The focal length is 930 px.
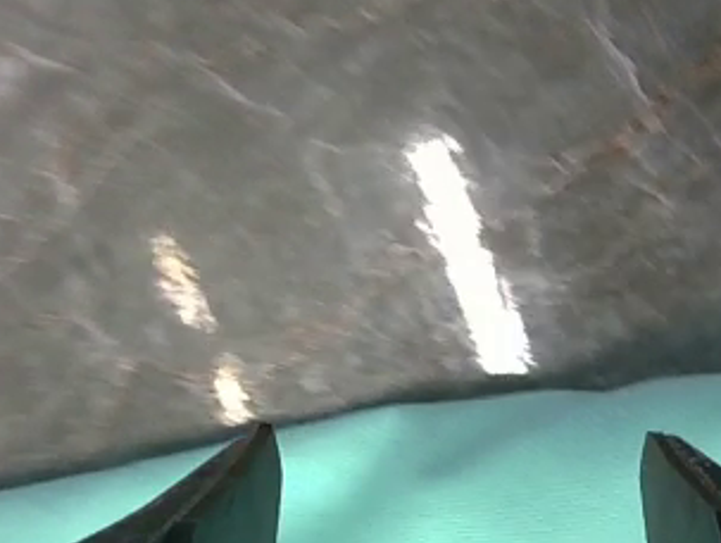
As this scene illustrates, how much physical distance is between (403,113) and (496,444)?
0.236 ft

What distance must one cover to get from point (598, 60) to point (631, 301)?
4.9 cm

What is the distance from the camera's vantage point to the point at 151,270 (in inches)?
9.20

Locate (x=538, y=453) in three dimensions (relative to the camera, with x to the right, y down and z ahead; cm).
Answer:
(3.7, 3.7, 18.7)

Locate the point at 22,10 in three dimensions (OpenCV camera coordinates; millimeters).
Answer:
(-76, -59, 224)

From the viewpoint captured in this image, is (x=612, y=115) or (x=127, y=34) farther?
(x=127, y=34)

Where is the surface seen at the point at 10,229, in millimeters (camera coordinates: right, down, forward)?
(-87, -10, 247)

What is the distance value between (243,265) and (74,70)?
0.06 m

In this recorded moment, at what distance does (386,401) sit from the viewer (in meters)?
0.22

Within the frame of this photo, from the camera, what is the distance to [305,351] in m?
0.22

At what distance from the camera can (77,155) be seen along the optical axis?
23.1 centimetres

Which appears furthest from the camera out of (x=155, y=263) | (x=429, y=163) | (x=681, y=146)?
(x=155, y=263)

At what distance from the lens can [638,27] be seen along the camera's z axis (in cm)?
17.2

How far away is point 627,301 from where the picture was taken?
0.621 feet

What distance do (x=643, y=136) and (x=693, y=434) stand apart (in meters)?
0.06

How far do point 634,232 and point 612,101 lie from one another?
0.087 feet

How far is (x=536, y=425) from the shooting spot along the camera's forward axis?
18.9 cm

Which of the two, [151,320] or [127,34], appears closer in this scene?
[127,34]

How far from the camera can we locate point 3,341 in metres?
0.26

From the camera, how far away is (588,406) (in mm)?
184

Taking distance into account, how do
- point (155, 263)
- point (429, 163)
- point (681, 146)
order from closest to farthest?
point (681, 146) < point (429, 163) < point (155, 263)

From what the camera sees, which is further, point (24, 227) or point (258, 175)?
point (24, 227)
